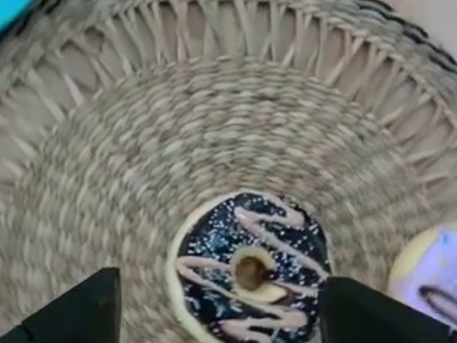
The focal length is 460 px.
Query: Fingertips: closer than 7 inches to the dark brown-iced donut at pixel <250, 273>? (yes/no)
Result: Yes.
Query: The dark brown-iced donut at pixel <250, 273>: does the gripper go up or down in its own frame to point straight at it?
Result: Down.
